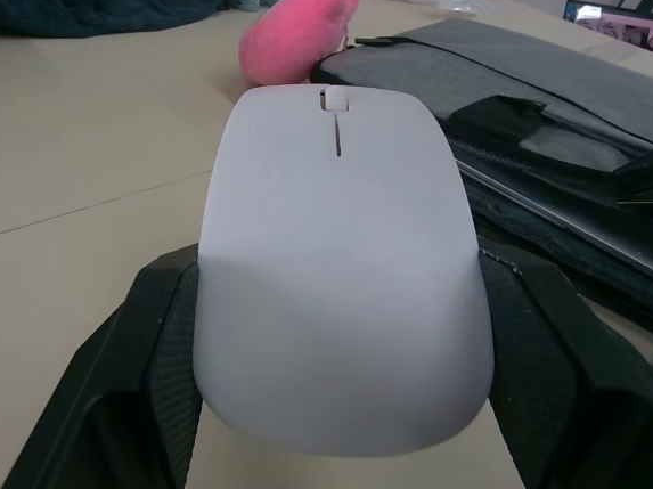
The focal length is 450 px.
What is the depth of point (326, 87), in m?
0.123
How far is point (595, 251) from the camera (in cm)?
17.5
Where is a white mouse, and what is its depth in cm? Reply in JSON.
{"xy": [342, 332], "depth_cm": 7.5}
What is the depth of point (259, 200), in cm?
8.7
